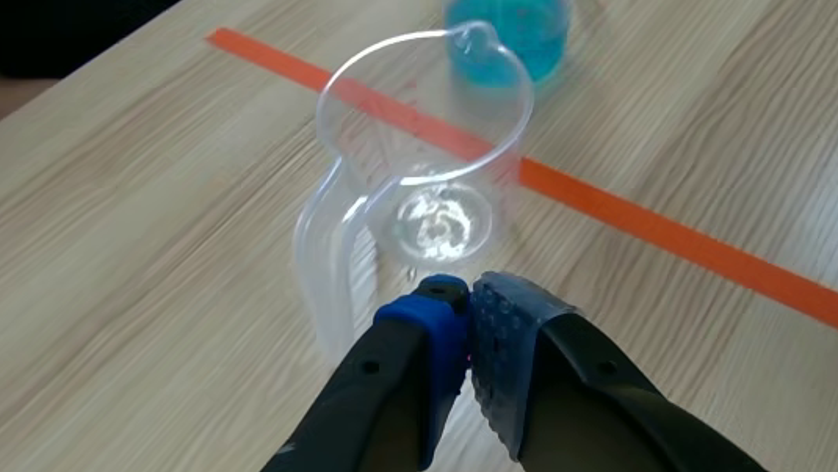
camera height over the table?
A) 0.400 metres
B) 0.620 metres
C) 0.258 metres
C
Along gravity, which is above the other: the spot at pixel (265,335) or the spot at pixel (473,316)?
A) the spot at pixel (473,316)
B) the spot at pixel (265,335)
A
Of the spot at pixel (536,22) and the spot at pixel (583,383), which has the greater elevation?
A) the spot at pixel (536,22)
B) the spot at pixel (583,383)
B
